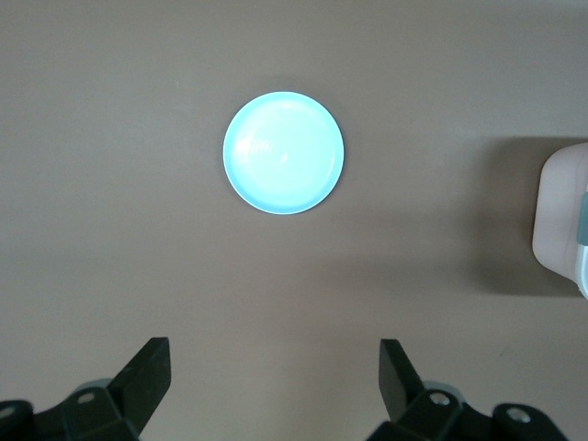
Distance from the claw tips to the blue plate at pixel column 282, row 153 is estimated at 43 cm.
